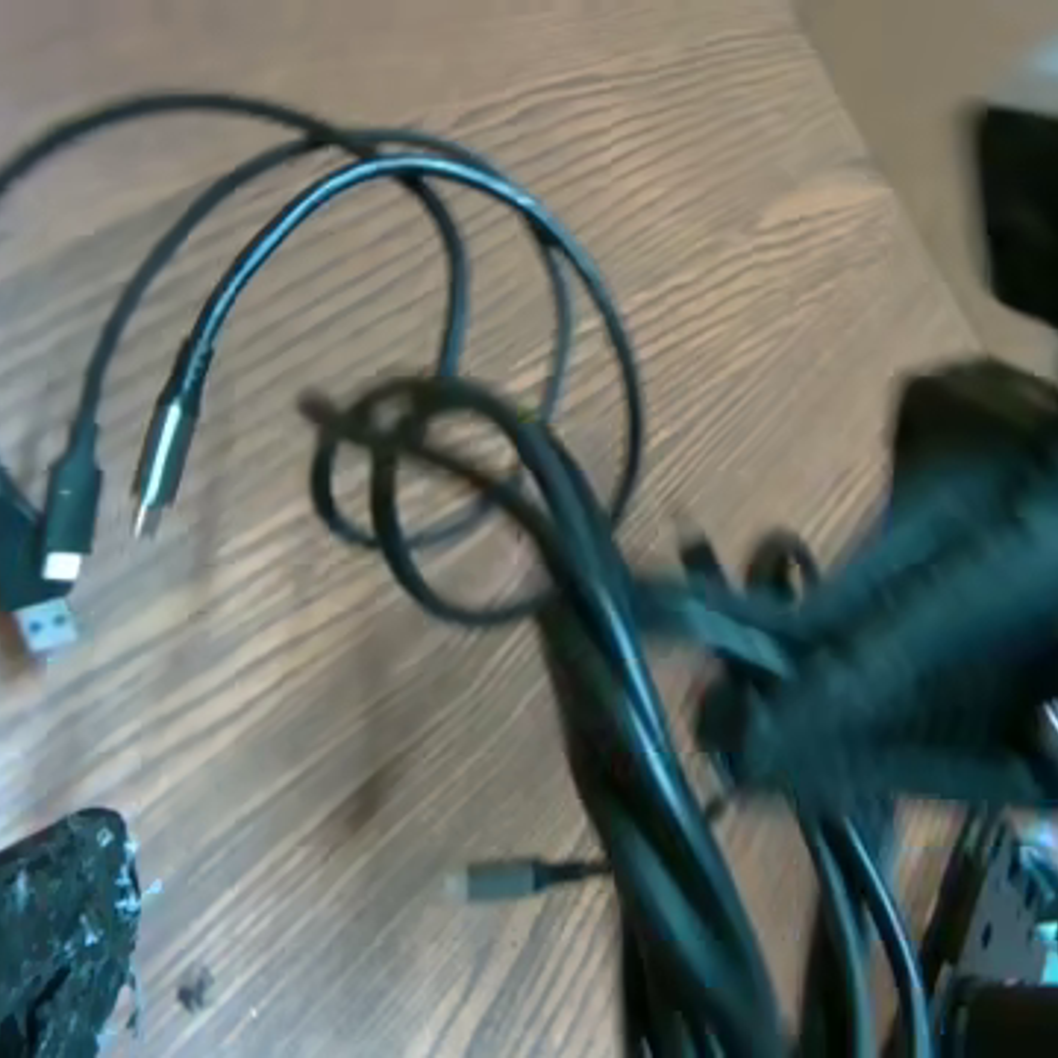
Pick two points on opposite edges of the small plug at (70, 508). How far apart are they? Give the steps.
Real span ~ 3.6 cm
Edge pixels: (60, 579), (81, 442)
Apparent span = sqrt((81 - 60)**2 + (579 - 442)**2) = 139 px
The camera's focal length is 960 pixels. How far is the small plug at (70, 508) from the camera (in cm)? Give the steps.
Depth = focal length * real span / apparent span = 960 * 3.6 / 139 = 24.9 cm
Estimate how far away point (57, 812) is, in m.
0.258
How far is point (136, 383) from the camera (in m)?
0.310
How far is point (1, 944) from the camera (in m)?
0.074
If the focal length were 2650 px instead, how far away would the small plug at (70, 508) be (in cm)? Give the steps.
Depth = focal length * real span / apparent span = 2650 * 3.6 / 139 = 68.6 cm
